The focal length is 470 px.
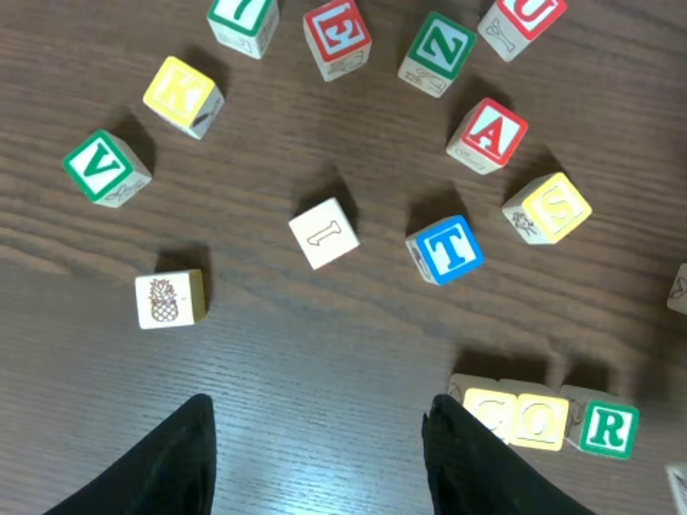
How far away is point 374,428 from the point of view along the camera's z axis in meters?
0.292

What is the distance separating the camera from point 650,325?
0.302m

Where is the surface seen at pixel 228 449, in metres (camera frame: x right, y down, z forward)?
(-0.072, 0.120, 0.286)

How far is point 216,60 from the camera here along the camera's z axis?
11.04 inches

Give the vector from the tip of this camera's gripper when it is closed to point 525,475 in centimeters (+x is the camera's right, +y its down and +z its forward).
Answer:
(3.1, -0.4, -3.1)

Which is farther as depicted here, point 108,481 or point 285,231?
point 285,231

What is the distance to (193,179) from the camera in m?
0.281

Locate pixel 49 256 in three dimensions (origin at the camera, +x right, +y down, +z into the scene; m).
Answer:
(-0.182, -0.001, 0.276)

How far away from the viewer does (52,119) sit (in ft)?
0.900

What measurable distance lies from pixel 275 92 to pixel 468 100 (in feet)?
0.391

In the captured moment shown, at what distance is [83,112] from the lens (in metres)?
0.275

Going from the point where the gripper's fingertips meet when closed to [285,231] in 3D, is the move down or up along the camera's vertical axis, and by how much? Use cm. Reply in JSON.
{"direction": "up", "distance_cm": 5.0}

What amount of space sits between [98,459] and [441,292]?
0.239 meters

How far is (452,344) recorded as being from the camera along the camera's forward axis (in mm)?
294

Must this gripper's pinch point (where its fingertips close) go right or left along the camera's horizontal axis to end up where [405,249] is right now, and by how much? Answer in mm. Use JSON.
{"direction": "right", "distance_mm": 45}

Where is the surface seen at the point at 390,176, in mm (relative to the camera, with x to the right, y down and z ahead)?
(28, -50, 289)

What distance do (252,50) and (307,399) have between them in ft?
0.700

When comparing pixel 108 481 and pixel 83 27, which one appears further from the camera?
pixel 83 27

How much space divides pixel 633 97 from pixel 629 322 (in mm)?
140

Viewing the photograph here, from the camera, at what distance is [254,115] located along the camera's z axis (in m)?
0.283

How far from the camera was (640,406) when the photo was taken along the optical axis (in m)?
0.303

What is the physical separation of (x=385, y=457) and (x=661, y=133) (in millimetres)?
266

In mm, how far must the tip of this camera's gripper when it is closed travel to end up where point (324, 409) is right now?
204

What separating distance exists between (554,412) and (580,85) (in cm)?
19.9
